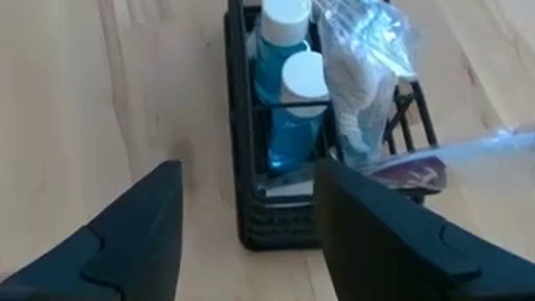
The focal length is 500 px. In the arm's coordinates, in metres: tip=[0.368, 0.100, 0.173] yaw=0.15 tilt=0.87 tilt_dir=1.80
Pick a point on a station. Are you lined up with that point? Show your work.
Station: at (314, 129)
Spot straight below the gripper: (263, 288)
Offset right in the image: about 0.028 m
Offset up in the image: about 0.064 m
Image right, in the arm's axes = (cos(yaw), sin(yaw)) = (cos(0.15), sin(0.15)) = (0.989, 0.149)
Image up, in the arm's axes = (-sin(yaw), cos(yaw)) = (-0.149, 0.989)
Move = offset right * image right + offset up * image up = 0.028 * (0.989, 0.149) + 0.064 * (-0.149, 0.989) = (0.018, 0.067) m
Goal = tip + move = (0.368, 0.100) + (0.018, 0.067) = (0.386, 0.167) m
Distance to move = sqrt(0.018^2 + 0.067^2) = 0.069 m
Lined up (within 0.02 m)? 0.069 >= 0.02, so no
